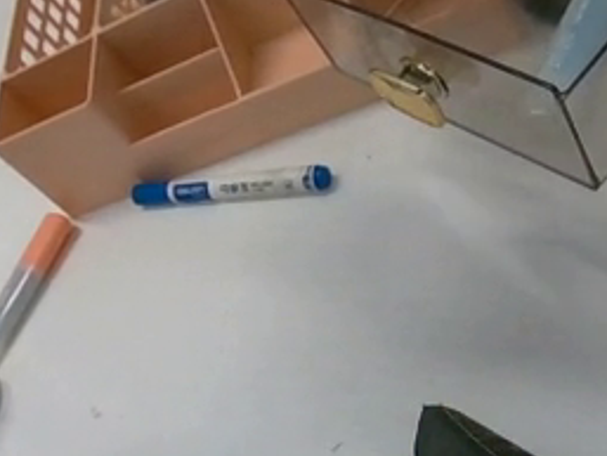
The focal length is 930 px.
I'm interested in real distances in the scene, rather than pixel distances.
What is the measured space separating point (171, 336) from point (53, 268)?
131mm

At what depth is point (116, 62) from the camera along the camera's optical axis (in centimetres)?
60.6

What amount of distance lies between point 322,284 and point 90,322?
16.4cm

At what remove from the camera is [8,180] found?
0.72 meters

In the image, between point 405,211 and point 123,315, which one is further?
point 123,315

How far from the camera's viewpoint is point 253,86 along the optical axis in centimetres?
59.6

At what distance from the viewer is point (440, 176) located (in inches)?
20.83

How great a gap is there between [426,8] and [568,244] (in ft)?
0.63

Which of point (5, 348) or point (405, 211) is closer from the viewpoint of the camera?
point (405, 211)

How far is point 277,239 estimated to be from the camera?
0.56 m

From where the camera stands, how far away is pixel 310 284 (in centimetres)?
52.8

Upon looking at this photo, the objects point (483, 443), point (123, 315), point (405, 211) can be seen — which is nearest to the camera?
point (483, 443)

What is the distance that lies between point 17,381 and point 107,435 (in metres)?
0.10

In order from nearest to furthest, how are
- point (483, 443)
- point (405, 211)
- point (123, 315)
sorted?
point (483, 443) → point (405, 211) → point (123, 315)

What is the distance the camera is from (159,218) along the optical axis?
0.61m

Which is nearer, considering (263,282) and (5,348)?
(263,282)

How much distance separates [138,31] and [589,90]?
0.33 m

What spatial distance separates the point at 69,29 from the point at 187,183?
209mm

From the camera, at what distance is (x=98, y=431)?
538mm

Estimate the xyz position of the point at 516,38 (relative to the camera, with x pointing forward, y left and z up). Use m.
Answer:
(0.550, -0.117, 0.105)

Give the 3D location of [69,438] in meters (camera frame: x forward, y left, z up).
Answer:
(0.546, 0.142, -0.128)

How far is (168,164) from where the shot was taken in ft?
2.02

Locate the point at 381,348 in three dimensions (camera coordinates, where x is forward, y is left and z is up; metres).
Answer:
(0.485, -0.039, -0.063)
